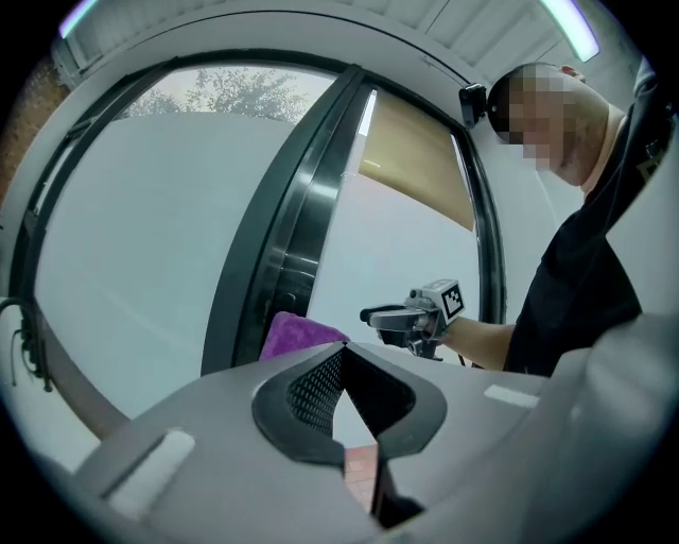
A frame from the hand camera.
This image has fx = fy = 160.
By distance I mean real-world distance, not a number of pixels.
Q1. Compute the norm of the vector from the spot at pixel [352, 257] to the spot at pixel [336, 143]. Reply in plain English.
A1. Straight-line distance, the spot at pixel [352, 257] to the spot at pixel [336, 143]: 39.5cm.

Q2. how far is it the spot at pixel [285, 256] to the spot at pixel [378, 253]
Use a full sentence.
A2. The segment joining the spot at pixel [285, 256] and the spot at pixel [378, 253] has a length of 24.8cm.

Q3. Checking: how far is the spot at pixel [378, 253] from my camera right now? Use a full sentence.
A3. From the lens, the spot at pixel [378, 253] is about 44.4cm away.

Q4. The spot at pixel [347, 232] — depth? Use a full sentence.
A4. The distance between the camera and the spot at pixel [347, 232] comes out to 43.0cm.

Q5. How far does the camera sit from the spot at pixel [285, 256]? Use a full sentence.
A5. The spot at pixel [285, 256] is at a depth of 36.3cm.

Q6. Please compare the spot at pixel [336, 143] and the spot at pixel [477, 300] and say which is nearer to the camera. Use a full sentence.
A6. Comparing the spot at pixel [336, 143] with the spot at pixel [477, 300], the nearer to the camera is the spot at pixel [336, 143].

Q7. What distance separates the spot at pixel [352, 257] from the camera? Use a full sentence.
A7. The estimated depth of the spot at pixel [352, 257] from the camera is 42.2cm.

Q8. Quick one: depth of the spot at pixel [489, 237]? Use a full sentence.
A8. From where the picture was taken, the spot at pixel [489, 237] is about 60.3cm away.

